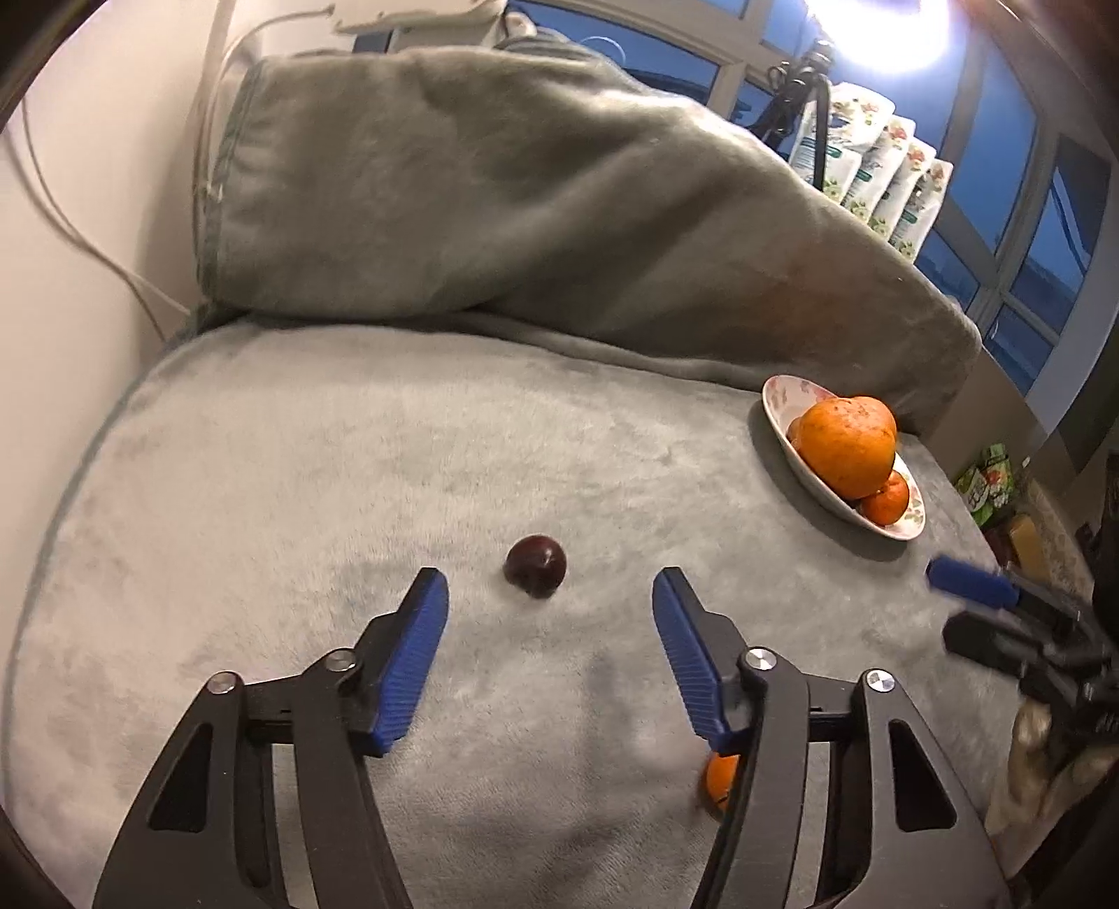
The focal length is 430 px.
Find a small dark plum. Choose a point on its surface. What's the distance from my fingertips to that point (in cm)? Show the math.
Where the fingertips would meet: at (551, 576), depth ≈ 13.1 cm
Small dark plum: at (536, 565), depth ≈ 16.1 cm
Ahead = object depth - fingertip depth = 16.1 - 13.1 = 3.0 cm
Right of the fingertips ≈ -0.6 cm
Down from the fingertips ≈ 0.4 cm
Straight-line distance = sqrt(ahead^2 + right^2 + down^2) = sqrt(3.0^2 + (-0.6)^2 + 0.4^2) = 3.1 cm
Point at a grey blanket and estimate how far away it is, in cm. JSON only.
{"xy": [350, 490], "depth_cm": 17.4}
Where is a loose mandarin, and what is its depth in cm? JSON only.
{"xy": [721, 780], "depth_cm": 10.8}
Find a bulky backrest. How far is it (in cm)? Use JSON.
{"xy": [525, 210], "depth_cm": 22.8}
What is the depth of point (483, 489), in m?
0.197
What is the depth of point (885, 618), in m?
0.198
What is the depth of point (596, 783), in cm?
11.5
